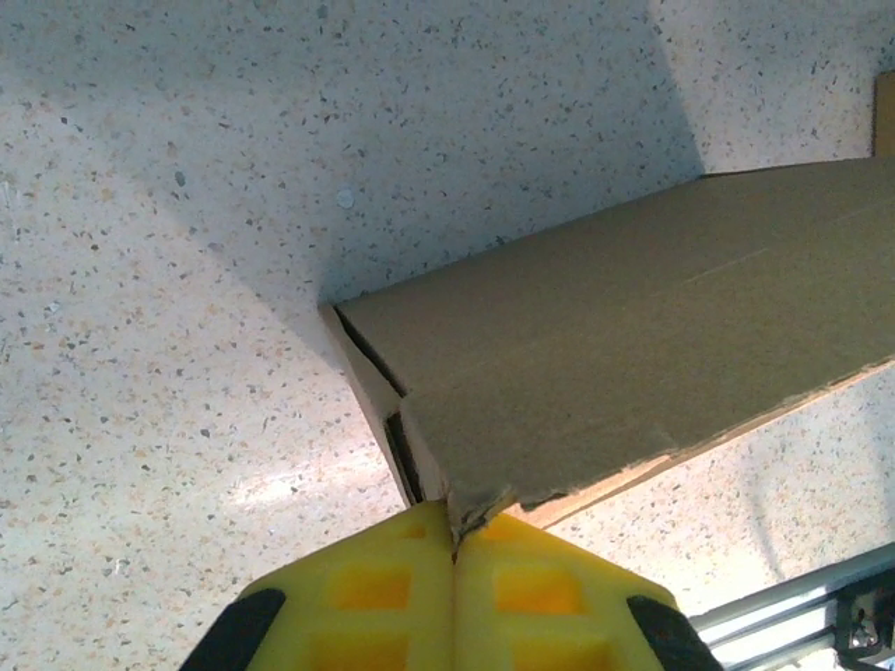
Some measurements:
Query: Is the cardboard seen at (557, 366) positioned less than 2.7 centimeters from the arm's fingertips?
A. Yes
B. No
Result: B
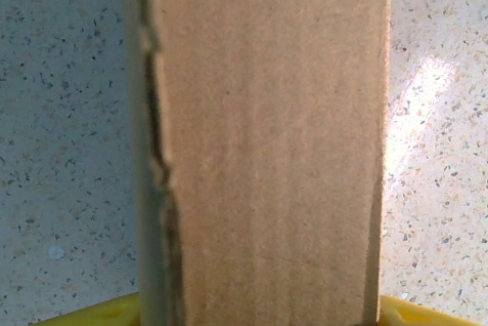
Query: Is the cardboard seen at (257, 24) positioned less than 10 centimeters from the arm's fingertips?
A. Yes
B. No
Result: A
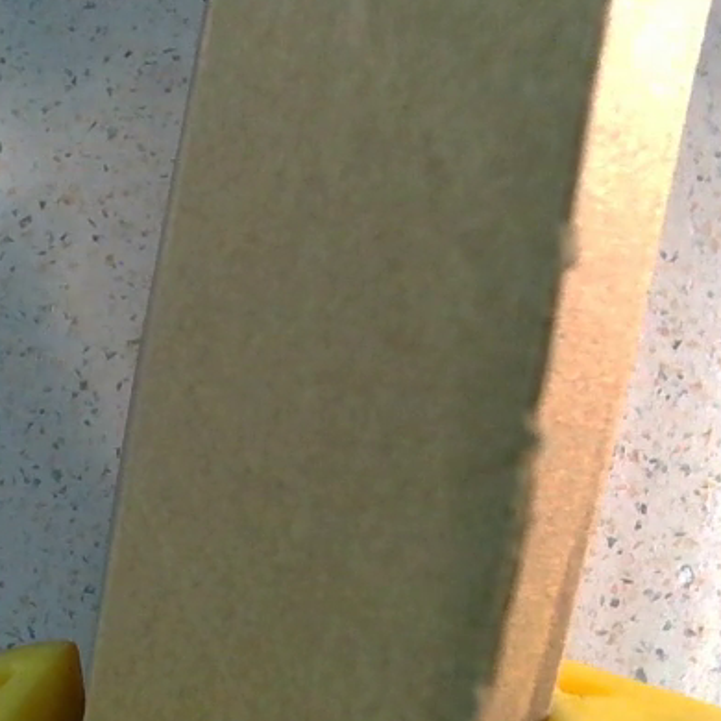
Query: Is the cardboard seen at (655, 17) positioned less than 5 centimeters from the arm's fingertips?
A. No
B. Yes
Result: A
